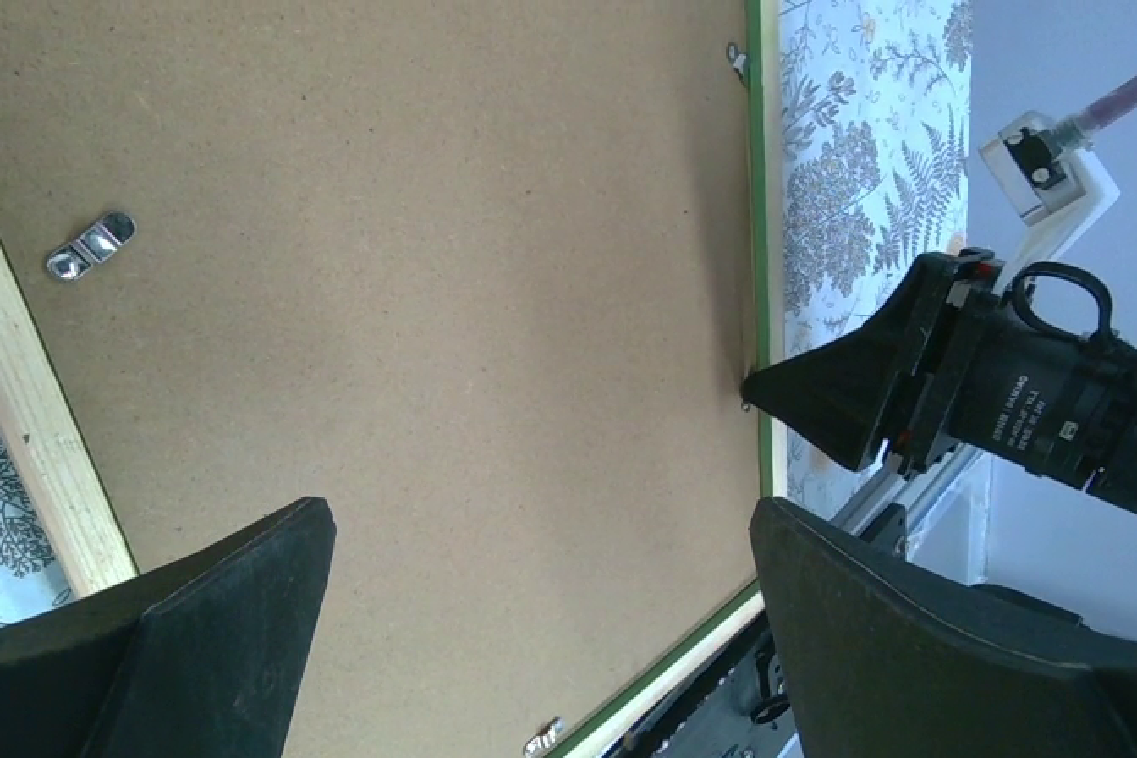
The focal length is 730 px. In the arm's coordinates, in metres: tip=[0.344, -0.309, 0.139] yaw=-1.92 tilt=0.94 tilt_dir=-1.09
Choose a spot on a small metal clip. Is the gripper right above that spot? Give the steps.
Small metal clip: pixel (85, 252)
Spot straight below the gripper: (300, 409)
Error right in the picture ~ -0.054 m
Error up in the picture ~ 0.051 m
Picture right, in the arm's axes = (cos(yaw), sin(yaw)) = (cos(-1.92), sin(-1.92)) = (-0.342, -0.940)
Picture up, in the arm's axes = (-sin(yaw), cos(yaw)) = (0.940, -0.342)
Move = error right * picture right + error up * picture up = -0.054 * (-0.342, -0.940) + 0.051 * (0.940, -0.342) = (0.066, 0.033) m
Goal = tip + move = (0.344, -0.309) + (0.066, 0.033) = (0.410, -0.276) m
Distance to move = sqrt(0.066**2 + 0.033**2) = 0.074 m
Lined up (within 0.02 m)? 0.074 >= 0.02, so no
